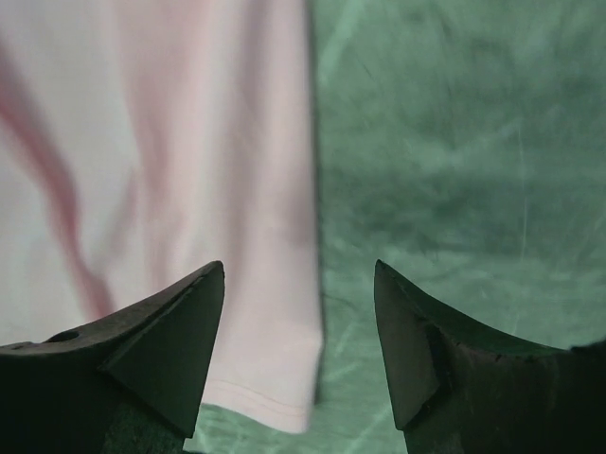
Input: How much distance separates the camera from the point at (360,214)? Use inches.
Output: 7.2 in
Input: Which is farther out, the point at (294,244) or the point at (350,416)?
Output: The point at (350,416)
Input: Is the point at (211,193) in excess of 5 in from the lens?
Output: Yes
Input: If you measured straight from the point at (46,257) to the point at (360,214) with a ruler, what would you get? Use inches.
Output: 7.4 in
Input: how far away is the point at (46,257) from the camera in this shot
Use inches.
Output: 8.7 in
